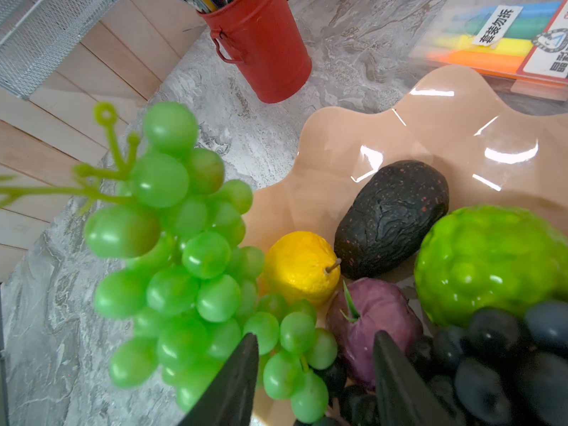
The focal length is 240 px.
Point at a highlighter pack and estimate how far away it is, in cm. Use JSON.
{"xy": [529, 42], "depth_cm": 20.0}
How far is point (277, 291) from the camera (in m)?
0.148
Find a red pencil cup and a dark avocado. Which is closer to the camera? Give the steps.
Red pencil cup: at (255, 30), depth ≈ 25.6 cm
Dark avocado: at (402, 201), depth ≈ 14.5 cm
Comparison: 14.5 < 25.6
Closer: dark avocado
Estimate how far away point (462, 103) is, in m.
0.161
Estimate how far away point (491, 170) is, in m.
0.162
